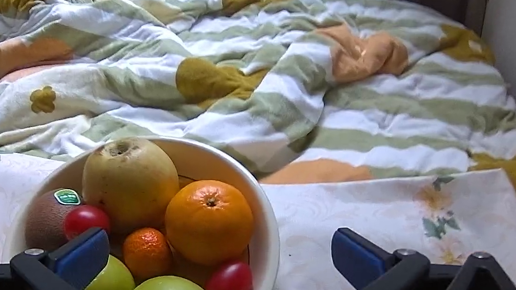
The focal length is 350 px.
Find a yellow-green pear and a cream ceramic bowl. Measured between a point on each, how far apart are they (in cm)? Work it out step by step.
Yellow-green pear: at (131, 183), depth ≈ 22.7 cm
Cream ceramic bowl: at (267, 235), depth ≈ 21.7 cm
Offset across the image ≈ 9.4 cm
Depth offset = 22.7 − 21.7 = 1.0 cm
Total distance = √(offset across the image² + depth offset²) = √(9.4² + 1.0²) = 9.5 cm
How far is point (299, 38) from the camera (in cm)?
72.1
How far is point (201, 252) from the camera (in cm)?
21.1
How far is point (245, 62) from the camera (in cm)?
76.7
